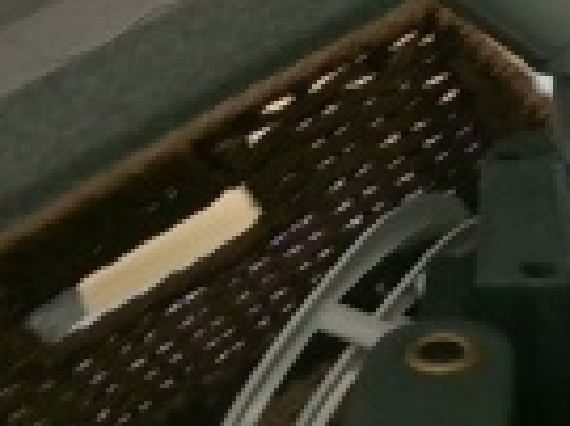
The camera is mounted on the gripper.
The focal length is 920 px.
Is point column 289, row 44 farther from the camera than point column 475, row 137? -> yes
Checking: how far is point column 14, row 170 from my camera right now? -> 1616mm
Ranking point column 48, row 162 and point column 209, row 297 by distance from the camera, which comes out farther? -> point column 48, row 162
Please tell me the depth of point column 259, row 297 as seen from the camera. -> 353mm
What's the distance to point column 196, row 394 from the camera position? -> 371mm
How far apart are point column 209, row 297 and point column 14, row 170 in real space, point to point? -> 1334mm
